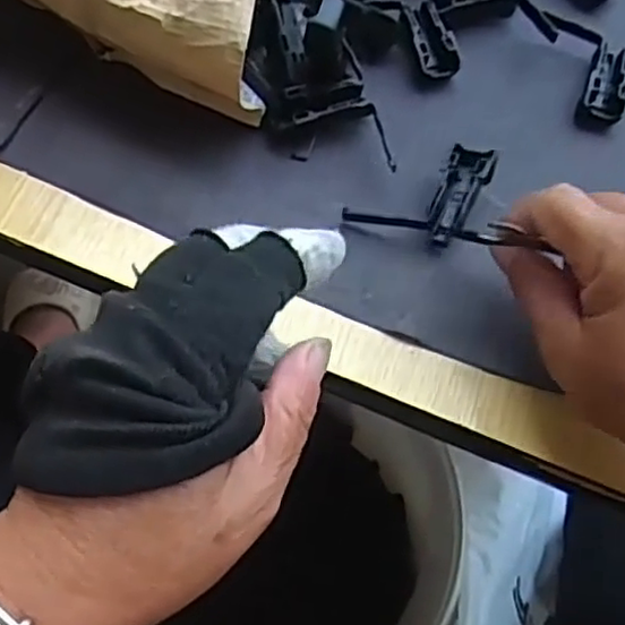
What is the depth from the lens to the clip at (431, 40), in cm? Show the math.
Opposite edges: (420, 2), (446, 79)
True span parallel to the image plane ~ 4.1 cm
Span in the image = sqrt((446 - 420)**2 + (79 - 2)**2) = 81 px
Focal length ~ 760 px
Depth = focal length * true span / span in the image = 760 * 4.1 / 81 = 38.5 cm
